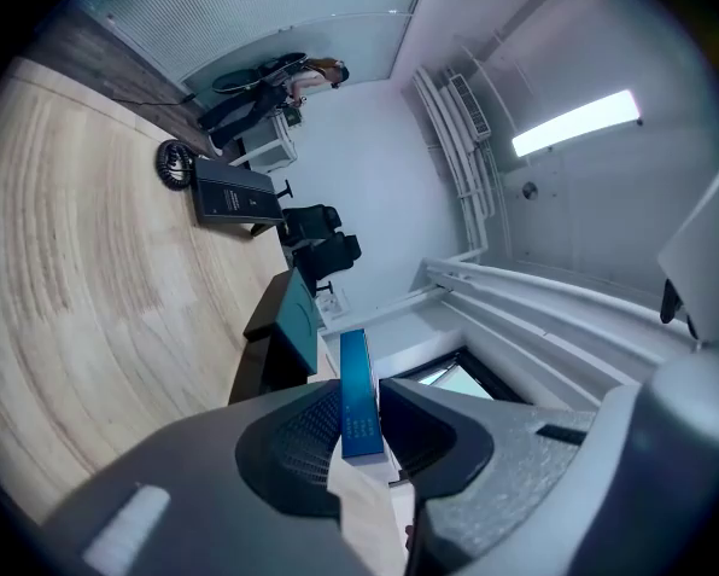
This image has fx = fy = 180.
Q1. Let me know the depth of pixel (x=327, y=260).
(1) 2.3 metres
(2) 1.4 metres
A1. 1

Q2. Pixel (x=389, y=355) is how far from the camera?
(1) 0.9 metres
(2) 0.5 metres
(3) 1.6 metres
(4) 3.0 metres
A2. 3

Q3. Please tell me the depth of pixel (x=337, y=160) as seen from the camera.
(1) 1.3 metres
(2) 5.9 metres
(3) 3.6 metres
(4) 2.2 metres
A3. 4

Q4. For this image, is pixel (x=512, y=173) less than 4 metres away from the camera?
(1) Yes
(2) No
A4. 1

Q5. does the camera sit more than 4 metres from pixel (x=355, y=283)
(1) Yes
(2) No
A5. 2

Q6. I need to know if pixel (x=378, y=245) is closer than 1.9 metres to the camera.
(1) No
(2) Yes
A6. 1

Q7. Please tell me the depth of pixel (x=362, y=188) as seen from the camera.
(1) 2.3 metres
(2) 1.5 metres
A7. 1

